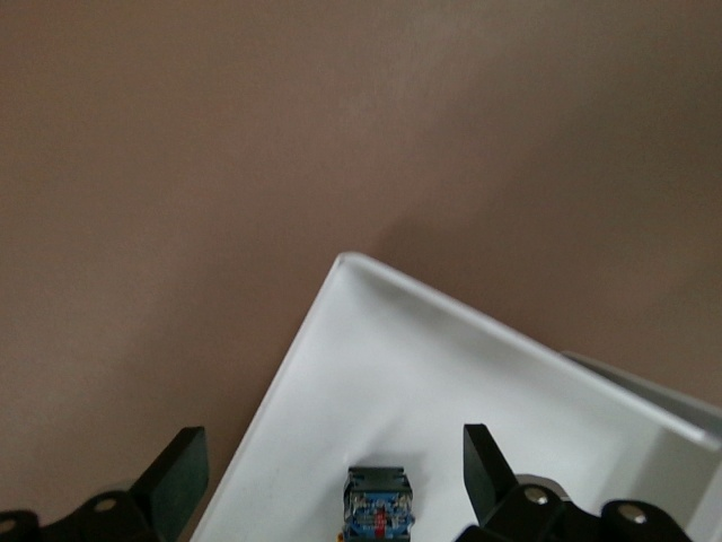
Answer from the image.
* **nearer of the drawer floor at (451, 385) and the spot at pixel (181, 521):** The spot at pixel (181, 521).
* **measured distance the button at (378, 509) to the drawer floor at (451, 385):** 9 cm.
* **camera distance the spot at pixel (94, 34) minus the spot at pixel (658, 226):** -5 cm.
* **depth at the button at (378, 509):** 27 cm.
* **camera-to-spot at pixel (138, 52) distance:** 29 cm.
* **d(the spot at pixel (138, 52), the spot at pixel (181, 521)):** 29 cm.
